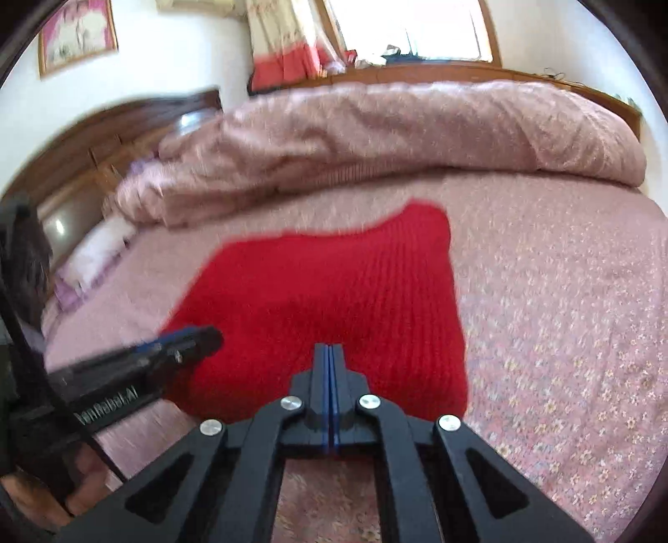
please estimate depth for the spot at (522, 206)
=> Looks like 28.2cm.
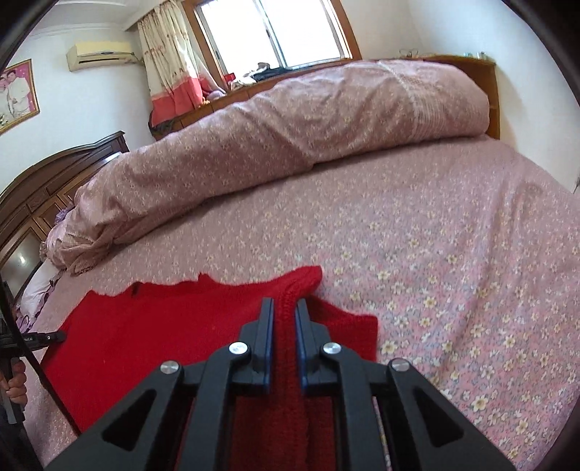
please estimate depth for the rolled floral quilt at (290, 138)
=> Looks like 33.7cm.
